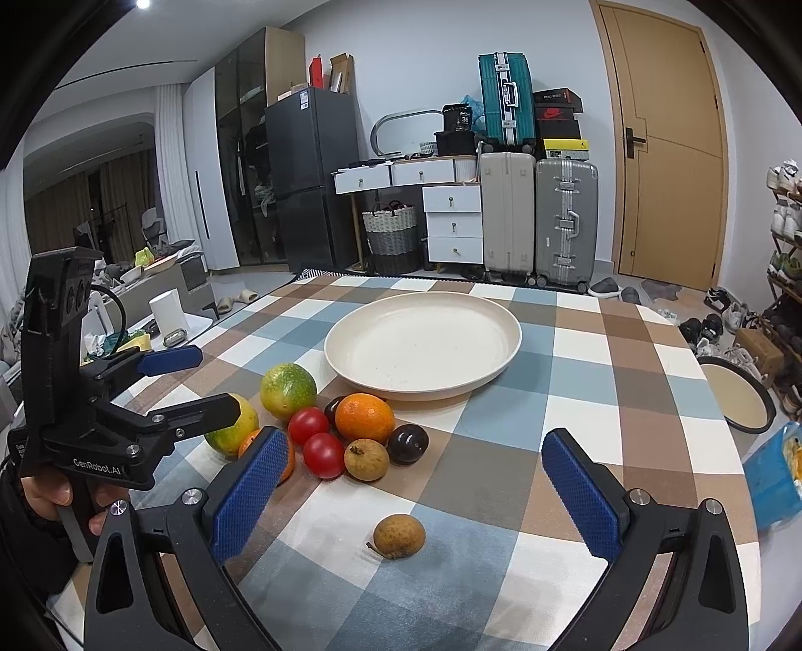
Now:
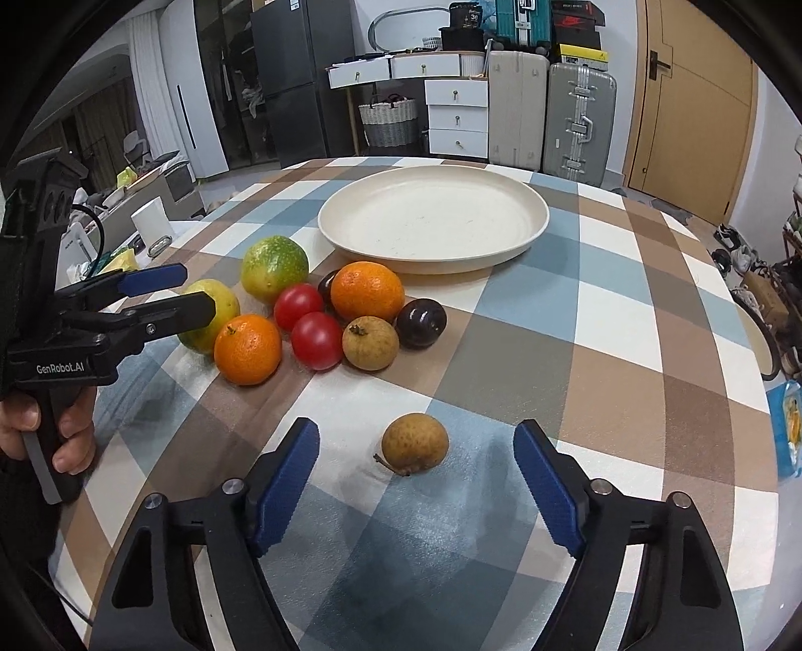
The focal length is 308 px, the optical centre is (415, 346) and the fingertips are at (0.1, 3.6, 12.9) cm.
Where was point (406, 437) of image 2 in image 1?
[391, 530]
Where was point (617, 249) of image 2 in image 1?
[588, 356]
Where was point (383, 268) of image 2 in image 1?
[377, 400]
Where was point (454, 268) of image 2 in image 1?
[438, 395]
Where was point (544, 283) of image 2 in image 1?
[516, 400]
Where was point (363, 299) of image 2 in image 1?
[360, 425]
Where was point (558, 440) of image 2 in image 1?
[520, 532]
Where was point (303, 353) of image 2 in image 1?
[312, 465]
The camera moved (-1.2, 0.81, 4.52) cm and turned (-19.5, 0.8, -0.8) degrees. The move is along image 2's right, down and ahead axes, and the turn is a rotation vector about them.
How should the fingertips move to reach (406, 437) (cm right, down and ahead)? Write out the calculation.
Match in image 1: (391, 530)
Lens distortion: too large to triangulate
Depth by eye ≈ 11.9 cm
Right of the camera ≈ -0.4 cm
Down from the camera ≈ 3.7 cm
Offset = (right, down, depth) − fingertips = (-0.4, 3.7, 11.9) − (0.1, 3.6, 12.9) = (-0.5, 0.1, -1.0) cm
Between the fingers? yes
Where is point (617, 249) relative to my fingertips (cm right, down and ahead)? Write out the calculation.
Match in image 1: (588, 356)
Lens distortion: too large to triangulate
Depth by eye ≈ 24.3 cm
Right of the camera ≈ 19.7 cm
Down from the camera ≈ -9.4 cm
Offset = (right, down, depth) − fingertips = (19.7, -9.4, 24.3) − (0.1, 3.6, 12.9) = (19.6, -13.0, 11.4) cm
Between the fingers? no
